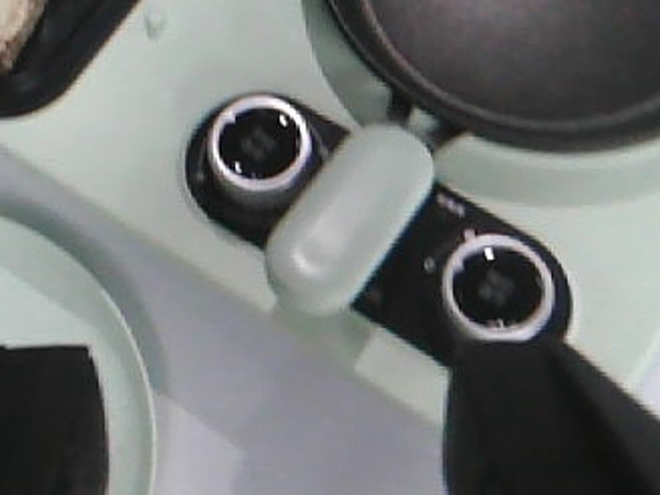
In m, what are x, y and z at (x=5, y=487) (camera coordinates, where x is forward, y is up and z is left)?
(0.094, -0.022, 0.031)

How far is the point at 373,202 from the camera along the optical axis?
0.931 ft

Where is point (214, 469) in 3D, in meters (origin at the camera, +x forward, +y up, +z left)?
(0.362, -0.079, 0.042)

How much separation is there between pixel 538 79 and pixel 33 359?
24.9 centimetres

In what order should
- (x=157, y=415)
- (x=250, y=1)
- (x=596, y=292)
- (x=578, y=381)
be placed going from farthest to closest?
1. (x=157, y=415)
2. (x=250, y=1)
3. (x=596, y=292)
4. (x=578, y=381)

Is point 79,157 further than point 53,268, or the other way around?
point 53,268

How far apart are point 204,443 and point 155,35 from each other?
0.15m

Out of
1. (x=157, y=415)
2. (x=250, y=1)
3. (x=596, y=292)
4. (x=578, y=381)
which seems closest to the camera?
(x=578, y=381)

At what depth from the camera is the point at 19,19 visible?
328 mm

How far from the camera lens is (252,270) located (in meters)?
0.32

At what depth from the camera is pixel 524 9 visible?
343 mm

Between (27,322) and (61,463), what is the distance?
0.28 meters

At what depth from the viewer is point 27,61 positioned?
33.8cm

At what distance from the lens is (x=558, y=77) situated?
1.088 ft

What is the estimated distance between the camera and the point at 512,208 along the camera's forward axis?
1.066ft

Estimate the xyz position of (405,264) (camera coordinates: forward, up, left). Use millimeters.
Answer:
(316, -5, -24)

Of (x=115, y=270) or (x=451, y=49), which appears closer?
(x=451, y=49)

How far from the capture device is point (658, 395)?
14.67 inches

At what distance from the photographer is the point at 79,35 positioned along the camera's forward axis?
0.34 meters

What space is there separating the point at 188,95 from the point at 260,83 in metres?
0.03

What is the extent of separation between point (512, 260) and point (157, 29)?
0.14 metres

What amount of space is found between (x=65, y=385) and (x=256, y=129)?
0.667 ft

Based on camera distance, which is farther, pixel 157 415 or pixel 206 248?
pixel 157 415
